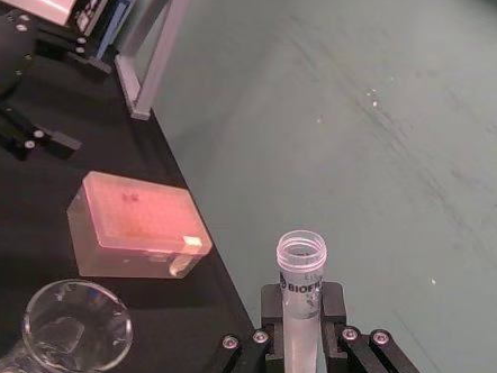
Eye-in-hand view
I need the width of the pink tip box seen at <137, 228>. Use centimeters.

~12.7 cm

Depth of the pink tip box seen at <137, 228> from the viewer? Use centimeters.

~39.5 cm

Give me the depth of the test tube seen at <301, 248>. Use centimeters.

~14.7 cm

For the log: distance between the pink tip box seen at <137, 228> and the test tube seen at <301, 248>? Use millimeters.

~285 mm

